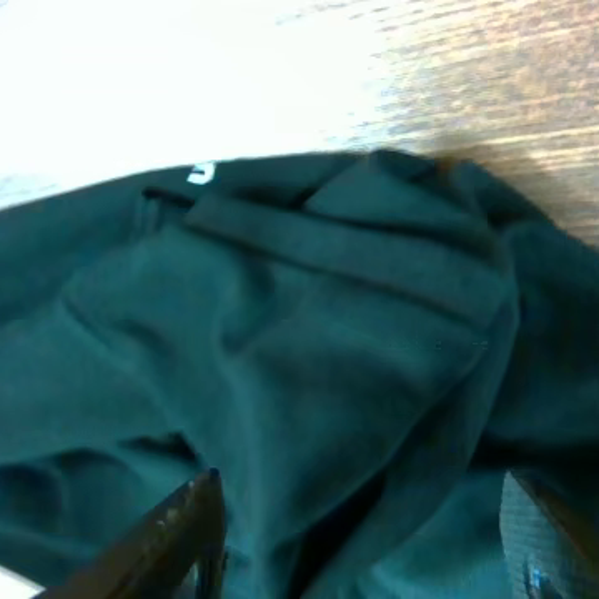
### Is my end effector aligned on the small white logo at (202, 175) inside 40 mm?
No.

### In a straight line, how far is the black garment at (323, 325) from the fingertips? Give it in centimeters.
6.4 cm.

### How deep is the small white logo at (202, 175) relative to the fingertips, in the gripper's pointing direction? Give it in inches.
4.4 in.

